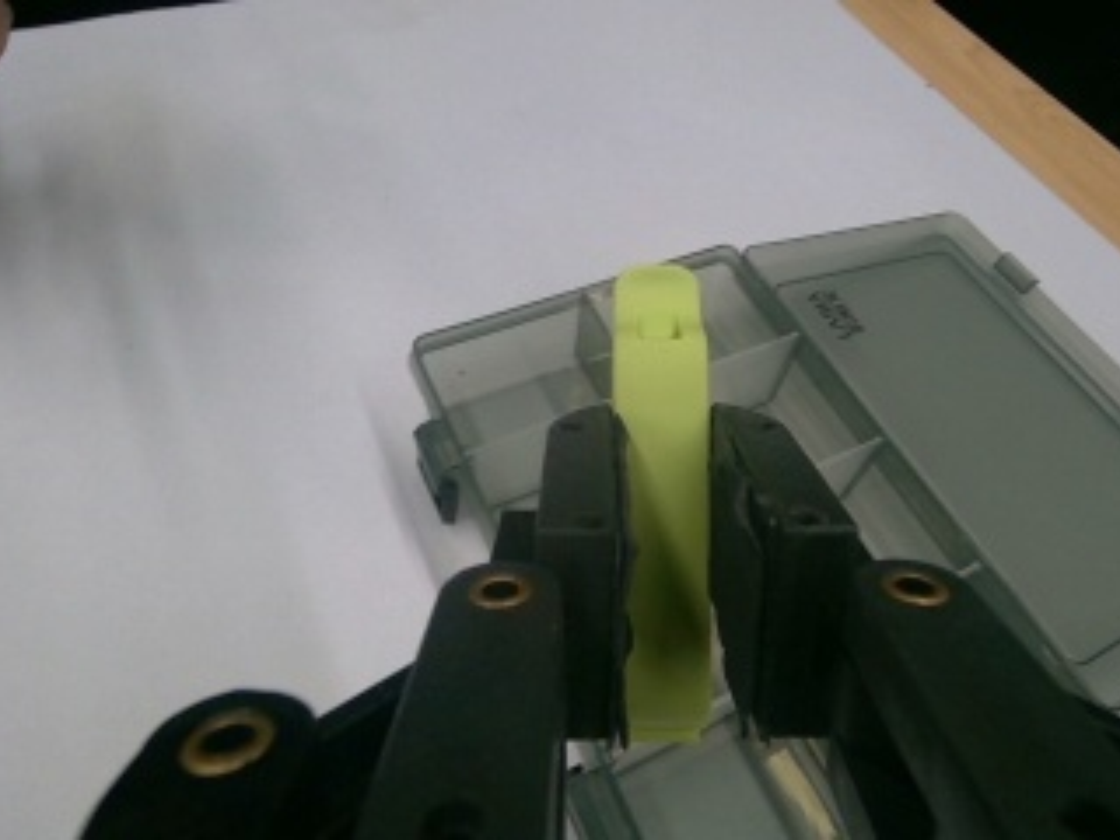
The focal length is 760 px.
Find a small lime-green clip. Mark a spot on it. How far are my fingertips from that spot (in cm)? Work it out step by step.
Where the fingertips would meet: at (654, 464), depth: about 11.2 cm
Small lime-green clip: at (659, 386), depth: about 9.0 cm
Forward = object depth - fingertip depth = 9.0 - 11.2 = -2.2 cm
Right of the fingertips: about -0.1 cm
Down from the fingertips: about -1.0 cm
Total distance = sqrt(forward^2 + right^2 + down^2) = sqrt((-2.2)^2 + (-0.1)^2 + (-1.0)^2) = 2.4 cm
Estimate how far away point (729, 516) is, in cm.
8.3
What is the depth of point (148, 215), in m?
0.337
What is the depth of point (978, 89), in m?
0.471
